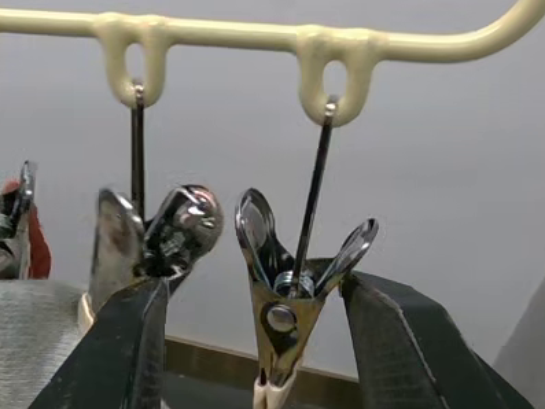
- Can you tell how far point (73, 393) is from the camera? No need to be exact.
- 7 cm
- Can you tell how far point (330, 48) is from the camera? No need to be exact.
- 14 cm
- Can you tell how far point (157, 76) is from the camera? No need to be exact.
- 15 cm
